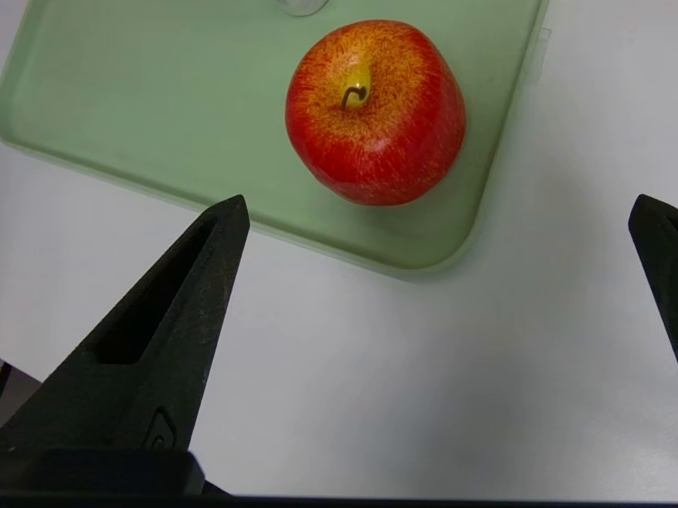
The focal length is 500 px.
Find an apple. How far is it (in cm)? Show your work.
Pixel: (374, 96)
Opposite edges: (320, 39), (431, 187)
Span in the image = sqrt((431 - 320)^2 + (187 - 39)^2) = 185 px
True span: about 7.9 cm
Distance = focal length * true span / span in the image = 500 * 7.9 / 185 = 21.4 cm
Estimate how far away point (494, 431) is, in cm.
23.0
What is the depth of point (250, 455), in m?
0.270
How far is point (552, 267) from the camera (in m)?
0.233
